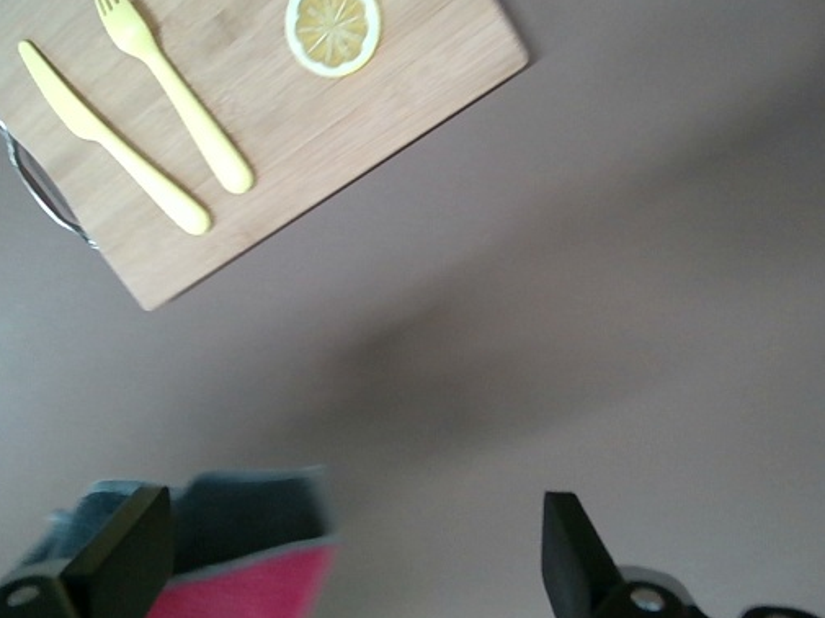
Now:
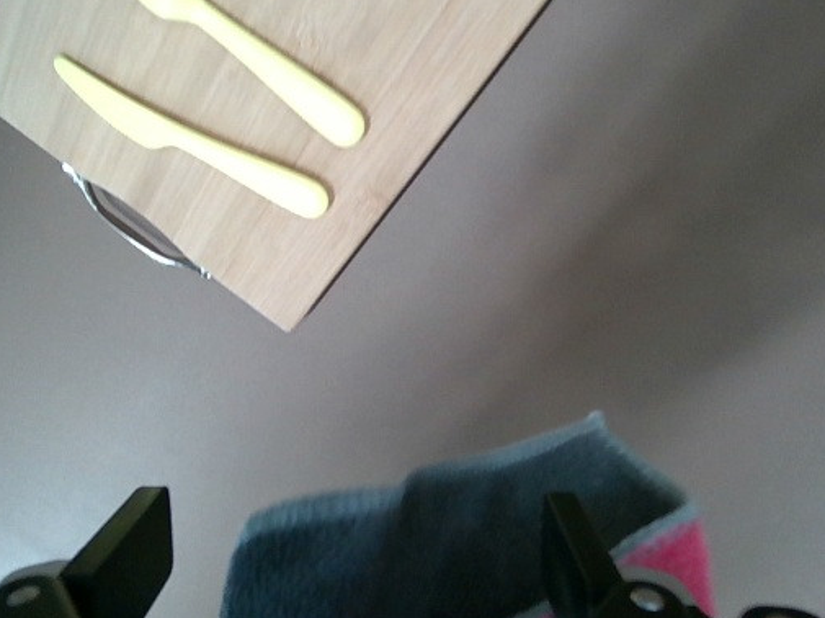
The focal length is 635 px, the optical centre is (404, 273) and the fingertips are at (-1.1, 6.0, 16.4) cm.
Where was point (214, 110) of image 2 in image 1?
[141, 129]
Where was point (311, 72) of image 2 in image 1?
[223, 132]
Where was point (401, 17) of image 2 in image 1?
[300, 119]
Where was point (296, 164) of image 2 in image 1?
[192, 191]
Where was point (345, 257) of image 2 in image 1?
[208, 271]
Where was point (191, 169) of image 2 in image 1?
[107, 164]
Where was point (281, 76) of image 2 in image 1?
[200, 126]
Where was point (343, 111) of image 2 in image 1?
[238, 168]
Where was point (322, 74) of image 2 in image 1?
[231, 136]
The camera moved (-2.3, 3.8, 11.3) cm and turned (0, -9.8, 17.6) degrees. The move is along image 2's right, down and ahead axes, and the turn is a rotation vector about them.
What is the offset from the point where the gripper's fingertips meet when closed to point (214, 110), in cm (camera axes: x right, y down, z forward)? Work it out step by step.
Match in image 1: (141, 129)
Lens distortion: small
Without the rotation = (141, 129) rotated by (0, 9.8, -17.6) degrees = (231, 203)
Parallax in y = 203 - 110 = 93 px
Pixels from centre = 203 - 273 = -70 px
Depth = (focal length · move down - pixels from centre · move ahead) / parallax = (635 · 3.8 - (-70) · 11.3) / 93 = (2413 - (-791)) / 93 = 3204 / 93 = 34.5 cm
Right of the camera = (x - centre x) · depth / focal length = (214 - 404) · 34.5 / 635 = -10.3 cm
Down from the camera = (y - centre y) · depth / focal length = (110 - 273) · 34.5 / 635 = -8.9 cm
From the fingertips = (right, down, depth) - fingertips = (-10.3, -8.9, 34.5) - (-1.1, 6.0, 16.4) = (-9.2, -14.9, 18.1) cm
Between the fingers? no
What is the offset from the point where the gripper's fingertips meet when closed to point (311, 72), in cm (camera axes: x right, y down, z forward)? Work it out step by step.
Match in image 1: (223, 132)
Lens distortion: small
Without the rotation = (223, 132) rotated by (0, 9.8, -17.6) degrees = (302, 180)
Parallax in y = 180 - 72 = 108 px
Pixels from centre = 180 - 273 = -93 px
Depth = (focal length · move down - pixels from centre · move ahead) / parallax = (635 · 3.8 - (-93) · 11.3) / 108 = (2413 - (-1050.9)) / 108 = 3463.9 / 108 = 32.1 cm
Right of the camera = (x - centre x) · depth / focal length = (311 - 404) · 32.1 / 635 = -4.7 cm
Down from the camera = (y - centre y) · depth / focal length = (72 - 273) · 32.1 / 635 = -10.2 cm
From the fingertips = (right, down, depth) - fingertips = (-4.7, -10.2, 32.1) - (-1.1, 6.0, 16.4) = (-3.6, -16.2, 15.7) cm
Between the fingers? no
